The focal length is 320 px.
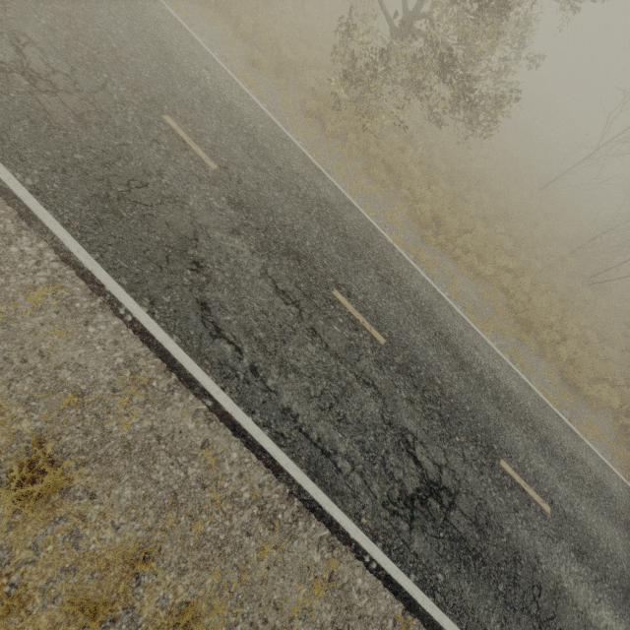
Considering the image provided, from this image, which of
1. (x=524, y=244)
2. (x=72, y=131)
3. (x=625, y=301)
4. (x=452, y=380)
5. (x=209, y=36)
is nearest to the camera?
(x=72, y=131)

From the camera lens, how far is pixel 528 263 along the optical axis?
1427cm

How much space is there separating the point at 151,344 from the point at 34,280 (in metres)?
1.99

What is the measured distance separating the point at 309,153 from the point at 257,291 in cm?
623

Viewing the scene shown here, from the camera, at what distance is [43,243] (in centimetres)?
523

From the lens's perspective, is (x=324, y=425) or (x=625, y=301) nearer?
(x=324, y=425)

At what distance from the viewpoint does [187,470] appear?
15.8 feet

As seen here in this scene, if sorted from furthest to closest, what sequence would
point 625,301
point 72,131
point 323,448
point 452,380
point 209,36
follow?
1. point 625,301
2. point 209,36
3. point 452,380
4. point 72,131
5. point 323,448

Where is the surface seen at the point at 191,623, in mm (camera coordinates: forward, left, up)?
(3975, 1559, -3894)

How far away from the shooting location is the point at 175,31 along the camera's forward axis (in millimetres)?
9523

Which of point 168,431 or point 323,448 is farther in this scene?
point 323,448

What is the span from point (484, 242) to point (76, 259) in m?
14.7

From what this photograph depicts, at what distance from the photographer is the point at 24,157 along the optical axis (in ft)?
18.3

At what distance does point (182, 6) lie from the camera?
10.4 meters

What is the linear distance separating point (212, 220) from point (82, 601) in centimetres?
628

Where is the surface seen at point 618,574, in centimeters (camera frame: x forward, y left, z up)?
(793, -764, -653)

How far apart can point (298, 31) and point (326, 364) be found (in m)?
17.0

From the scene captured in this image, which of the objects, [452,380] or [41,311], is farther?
[452,380]

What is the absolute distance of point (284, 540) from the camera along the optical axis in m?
4.98

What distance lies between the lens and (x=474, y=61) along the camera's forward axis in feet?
37.1

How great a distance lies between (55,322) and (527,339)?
43.6 ft

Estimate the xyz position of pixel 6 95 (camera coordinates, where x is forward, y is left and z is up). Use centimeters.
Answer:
(591, 579, 411)

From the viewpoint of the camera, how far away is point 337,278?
25.9 feet
